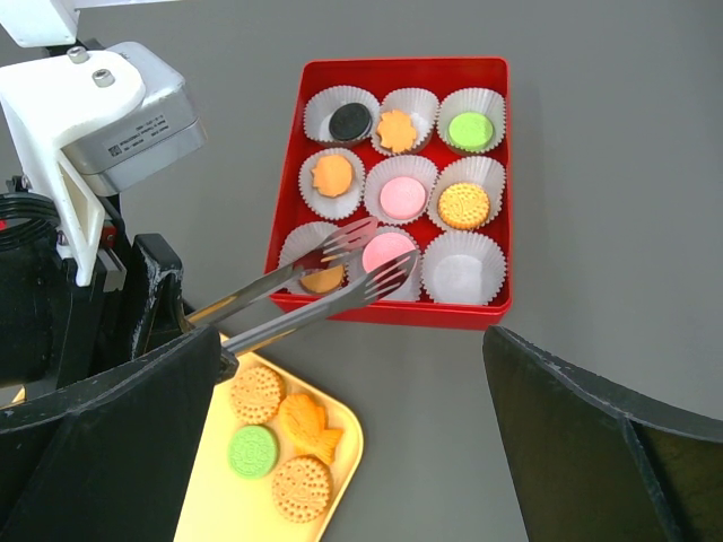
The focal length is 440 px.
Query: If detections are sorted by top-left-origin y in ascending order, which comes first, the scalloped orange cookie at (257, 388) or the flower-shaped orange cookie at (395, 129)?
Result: the flower-shaped orange cookie
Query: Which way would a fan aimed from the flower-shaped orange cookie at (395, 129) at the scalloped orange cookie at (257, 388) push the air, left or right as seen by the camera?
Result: left
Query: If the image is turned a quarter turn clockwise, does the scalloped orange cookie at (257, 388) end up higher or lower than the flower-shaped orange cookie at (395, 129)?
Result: higher
